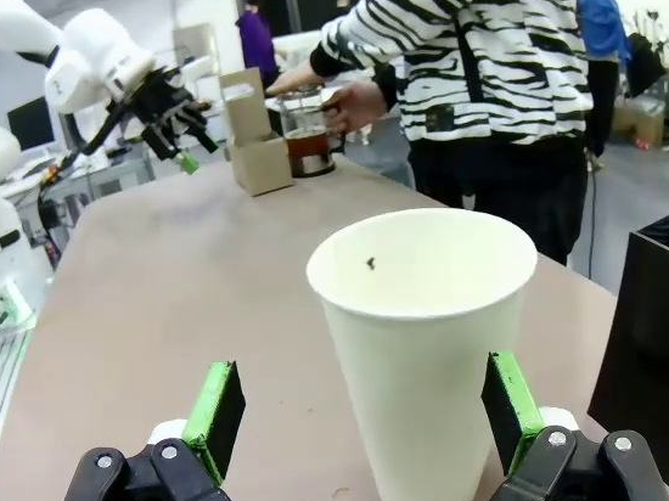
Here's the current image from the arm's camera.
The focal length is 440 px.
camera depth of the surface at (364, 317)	14 cm
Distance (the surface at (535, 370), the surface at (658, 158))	428 cm
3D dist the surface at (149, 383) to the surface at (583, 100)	65 cm
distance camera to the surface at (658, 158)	331 cm
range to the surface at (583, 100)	55 cm
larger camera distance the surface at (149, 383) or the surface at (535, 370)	the surface at (149, 383)
